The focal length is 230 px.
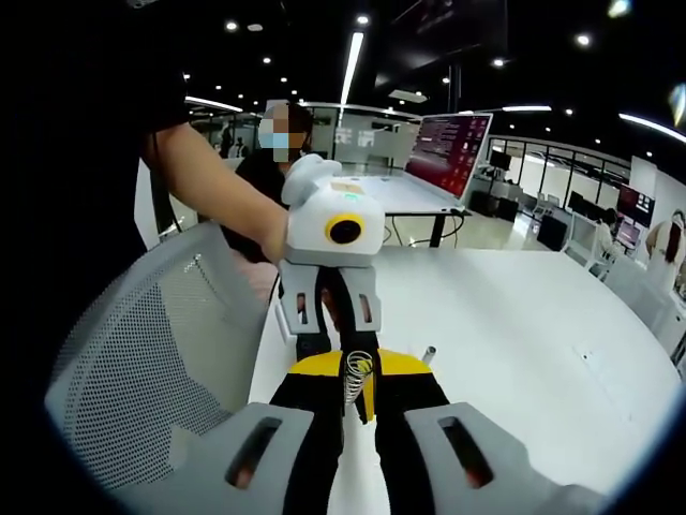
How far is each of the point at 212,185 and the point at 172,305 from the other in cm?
14.5

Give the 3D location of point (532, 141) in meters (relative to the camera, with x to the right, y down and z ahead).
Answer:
(4.624, -2.904, 3.941)

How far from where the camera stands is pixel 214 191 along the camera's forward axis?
0.224 meters

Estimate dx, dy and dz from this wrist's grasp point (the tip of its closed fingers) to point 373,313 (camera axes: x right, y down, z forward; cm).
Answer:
(1.3, -1.4, 5.0)

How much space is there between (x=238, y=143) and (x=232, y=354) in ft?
19.596

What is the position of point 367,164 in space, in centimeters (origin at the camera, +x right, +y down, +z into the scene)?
(36.1, -219.1, 529.4)

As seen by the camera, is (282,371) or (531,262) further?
(531,262)

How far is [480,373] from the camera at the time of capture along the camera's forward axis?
0.256m

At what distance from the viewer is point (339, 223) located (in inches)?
6.01

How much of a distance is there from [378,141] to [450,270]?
215.32 inches

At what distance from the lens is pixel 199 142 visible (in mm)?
225

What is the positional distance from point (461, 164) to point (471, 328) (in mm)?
367

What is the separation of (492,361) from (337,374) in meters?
0.314

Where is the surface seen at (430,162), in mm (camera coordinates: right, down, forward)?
(227, -266, 599)

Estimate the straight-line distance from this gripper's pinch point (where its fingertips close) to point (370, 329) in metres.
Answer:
0.043

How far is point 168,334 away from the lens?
0.167m

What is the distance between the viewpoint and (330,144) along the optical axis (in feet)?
17.235

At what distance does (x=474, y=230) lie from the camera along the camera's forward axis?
3.505 meters

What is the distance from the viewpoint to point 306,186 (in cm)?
15.9

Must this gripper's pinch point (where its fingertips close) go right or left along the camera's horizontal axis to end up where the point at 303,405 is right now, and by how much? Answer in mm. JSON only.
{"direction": "left", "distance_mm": 21}

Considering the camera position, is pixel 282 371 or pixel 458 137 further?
pixel 458 137

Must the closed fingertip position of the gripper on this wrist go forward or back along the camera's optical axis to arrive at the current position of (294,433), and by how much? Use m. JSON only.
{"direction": "back", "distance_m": 0.078}

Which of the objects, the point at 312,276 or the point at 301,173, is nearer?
the point at 301,173

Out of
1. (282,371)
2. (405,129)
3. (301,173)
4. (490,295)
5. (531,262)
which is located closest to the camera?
(301,173)

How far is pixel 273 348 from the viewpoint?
0.935ft

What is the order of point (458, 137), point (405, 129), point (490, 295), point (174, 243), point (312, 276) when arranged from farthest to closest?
point (405, 129) > point (458, 137) > point (490, 295) > point (174, 243) > point (312, 276)

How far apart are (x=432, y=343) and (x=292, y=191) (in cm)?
29.2
